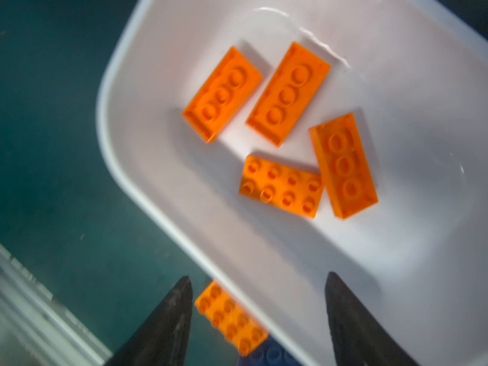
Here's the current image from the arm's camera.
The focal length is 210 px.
From the viewpoint of someone looking back toward the camera, is the white tub seen at (439, 256) on their right or left?
A. left B. right
=> A.
Is the claim 'the white tub seen at (439, 256) is not on the right side of the photo' correct?
A. no B. yes
=> A.
